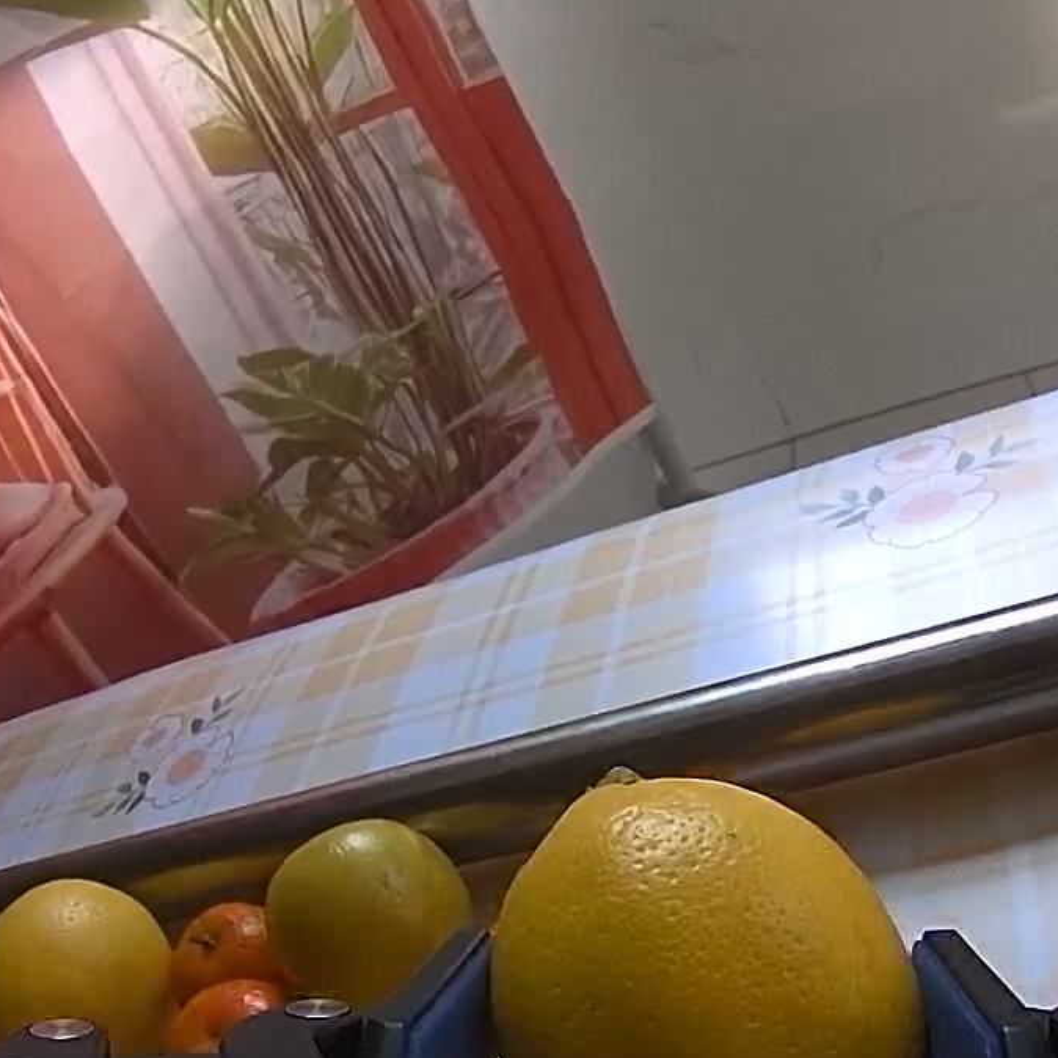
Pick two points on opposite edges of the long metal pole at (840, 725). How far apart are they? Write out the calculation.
Physical size ≈ 2.6 cm
Edge pixels: (823, 658), (854, 776)
Size in the image = √((854 − 823)² + (776 − 658)²) = 122 px
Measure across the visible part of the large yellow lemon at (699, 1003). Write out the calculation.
Physical size ≈ 4.4 cm
Edge pixels: (501, 1043), (907, 962)
Size in the image = √((907 − 501)² + (1043 − 962)²) = 414 px
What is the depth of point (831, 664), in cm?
24.9
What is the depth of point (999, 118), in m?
1.147
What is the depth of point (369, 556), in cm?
103.1
